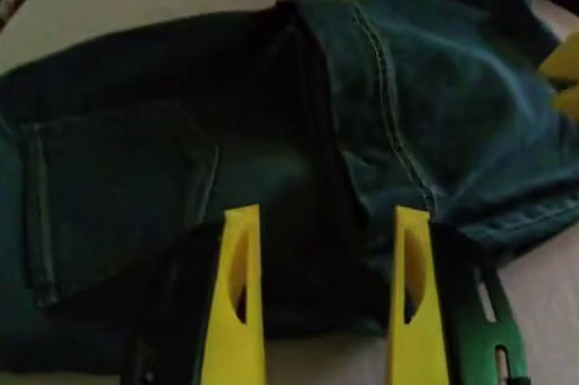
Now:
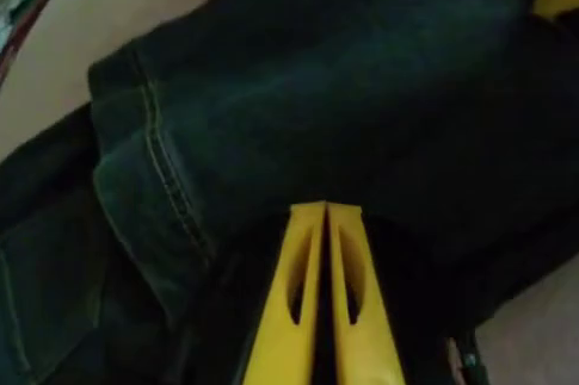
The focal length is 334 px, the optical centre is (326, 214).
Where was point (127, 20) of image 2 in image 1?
out of view
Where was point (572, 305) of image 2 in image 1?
[540, 276]
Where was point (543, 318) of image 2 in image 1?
[524, 281]
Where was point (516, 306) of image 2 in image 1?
[510, 269]
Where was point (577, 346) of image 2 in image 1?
[543, 304]
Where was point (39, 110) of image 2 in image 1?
[92, 18]
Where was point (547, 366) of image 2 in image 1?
[526, 314]
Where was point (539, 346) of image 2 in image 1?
[521, 299]
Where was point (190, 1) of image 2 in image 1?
out of view
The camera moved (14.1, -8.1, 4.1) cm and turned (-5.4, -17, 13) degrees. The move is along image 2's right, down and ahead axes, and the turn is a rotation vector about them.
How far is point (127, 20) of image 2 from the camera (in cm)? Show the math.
Same point in image 1: out of view, so can't triangulate
Depth by eye: about 32.6 cm
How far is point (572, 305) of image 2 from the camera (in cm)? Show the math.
Same point in image 1: (540, 276)
Lens distortion: too large to triangulate
Depth by eye: about 18.1 cm
